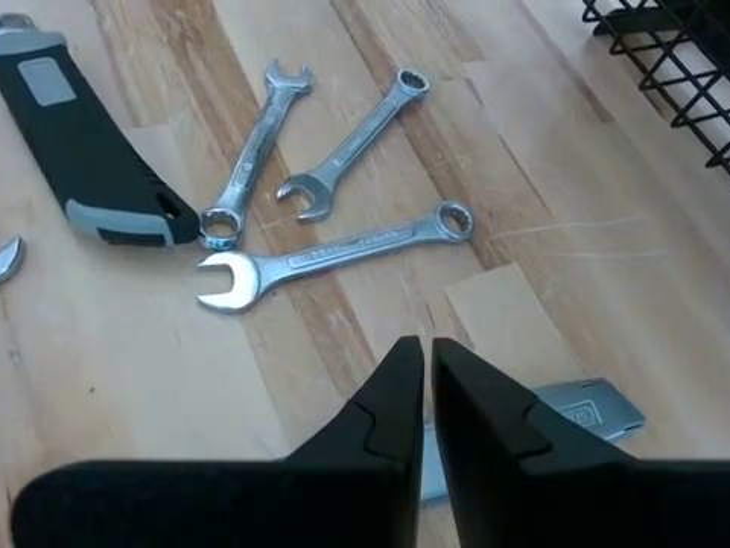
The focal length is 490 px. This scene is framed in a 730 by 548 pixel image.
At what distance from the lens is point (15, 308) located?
177 millimetres

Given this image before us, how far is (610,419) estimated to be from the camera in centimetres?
18.6

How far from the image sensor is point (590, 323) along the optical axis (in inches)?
8.98

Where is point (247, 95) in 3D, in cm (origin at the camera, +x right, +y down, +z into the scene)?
(-5.9, -9.0, 24.9)

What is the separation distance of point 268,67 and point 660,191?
9.28 inches

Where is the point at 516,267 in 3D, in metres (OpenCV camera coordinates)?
(0.073, -0.003, 0.235)

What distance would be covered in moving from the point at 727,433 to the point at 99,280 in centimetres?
27.5

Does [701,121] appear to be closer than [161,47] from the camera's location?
No

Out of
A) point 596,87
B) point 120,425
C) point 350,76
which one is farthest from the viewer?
point 596,87

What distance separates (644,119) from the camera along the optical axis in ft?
1.04

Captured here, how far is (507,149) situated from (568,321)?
104mm

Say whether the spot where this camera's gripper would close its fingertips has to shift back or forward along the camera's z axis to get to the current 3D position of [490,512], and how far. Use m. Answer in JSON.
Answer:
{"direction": "back", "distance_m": 0.044}

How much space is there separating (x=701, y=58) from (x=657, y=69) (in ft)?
0.17

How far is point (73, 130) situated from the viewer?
0.635 ft

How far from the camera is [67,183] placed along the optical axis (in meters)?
0.18

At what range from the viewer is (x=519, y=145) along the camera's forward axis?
277 mm

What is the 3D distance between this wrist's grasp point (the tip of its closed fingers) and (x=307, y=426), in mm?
86

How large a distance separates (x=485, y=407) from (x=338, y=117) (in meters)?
0.21

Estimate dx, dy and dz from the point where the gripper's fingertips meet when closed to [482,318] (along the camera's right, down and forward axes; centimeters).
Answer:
(3.8, 0.1, 10.8)

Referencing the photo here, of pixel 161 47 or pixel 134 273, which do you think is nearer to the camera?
pixel 134 273

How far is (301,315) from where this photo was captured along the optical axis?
19.9 centimetres

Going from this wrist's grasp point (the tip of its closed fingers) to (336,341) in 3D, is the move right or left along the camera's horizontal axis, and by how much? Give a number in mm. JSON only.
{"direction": "left", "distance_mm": 25}

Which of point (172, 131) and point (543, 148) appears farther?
point (543, 148)

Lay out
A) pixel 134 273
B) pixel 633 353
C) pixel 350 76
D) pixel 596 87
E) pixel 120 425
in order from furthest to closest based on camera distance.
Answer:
pixel 596 87 → pixel 350 76 → pixel 633 353 → pixel 134 273 → pixel 120 425

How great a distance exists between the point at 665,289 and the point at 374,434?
241 mm

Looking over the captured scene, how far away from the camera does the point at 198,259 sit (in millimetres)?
201

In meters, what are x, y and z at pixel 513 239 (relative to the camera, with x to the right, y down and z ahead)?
(0.074, -0.017, 0.243)
